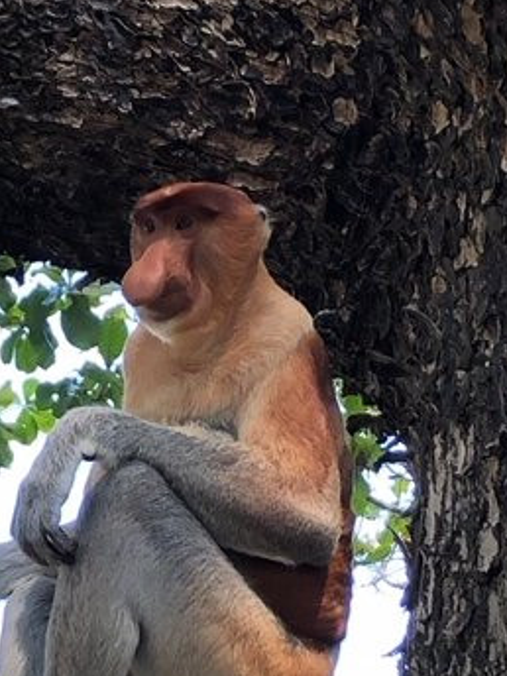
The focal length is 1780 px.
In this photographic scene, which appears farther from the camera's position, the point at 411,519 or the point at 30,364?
the point at 30,364

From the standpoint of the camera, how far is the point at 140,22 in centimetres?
352

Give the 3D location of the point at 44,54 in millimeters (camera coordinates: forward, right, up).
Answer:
(3490, -411, 558)

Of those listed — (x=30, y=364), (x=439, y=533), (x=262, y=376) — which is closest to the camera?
(x=439, y=533)

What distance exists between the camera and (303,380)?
373cm

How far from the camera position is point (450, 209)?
3.34 m

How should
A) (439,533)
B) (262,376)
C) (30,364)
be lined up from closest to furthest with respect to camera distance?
(439,533), (262,376), (30,364)

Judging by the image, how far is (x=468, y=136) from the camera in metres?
3.34

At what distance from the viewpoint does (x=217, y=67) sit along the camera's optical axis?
355 centimetres

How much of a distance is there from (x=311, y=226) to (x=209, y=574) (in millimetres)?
776

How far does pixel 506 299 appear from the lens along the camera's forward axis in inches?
125

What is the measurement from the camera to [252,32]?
140 inches

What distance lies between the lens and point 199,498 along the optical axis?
347cm

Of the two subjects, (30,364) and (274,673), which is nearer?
(274,673)

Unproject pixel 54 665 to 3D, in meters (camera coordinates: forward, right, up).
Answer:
(3.13, -0.35, -0.58)

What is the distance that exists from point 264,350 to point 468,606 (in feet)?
3.15

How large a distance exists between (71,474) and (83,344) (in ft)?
7.04

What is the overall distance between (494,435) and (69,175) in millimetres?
1071

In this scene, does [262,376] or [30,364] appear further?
[30,364]

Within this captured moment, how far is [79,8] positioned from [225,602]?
3.90 ft

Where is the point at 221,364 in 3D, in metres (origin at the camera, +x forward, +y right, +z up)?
(3.86, -0.07, -0.06)

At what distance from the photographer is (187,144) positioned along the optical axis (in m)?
3.60

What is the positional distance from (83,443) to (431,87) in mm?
951
